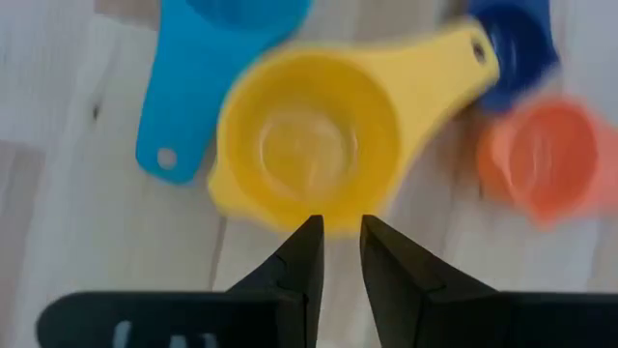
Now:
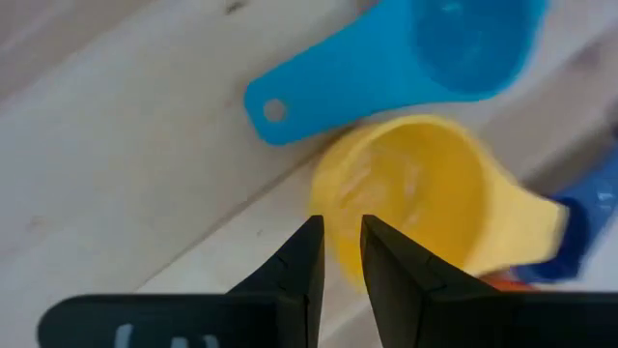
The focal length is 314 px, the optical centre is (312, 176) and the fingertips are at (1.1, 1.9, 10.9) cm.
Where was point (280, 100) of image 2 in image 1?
[165, 147]
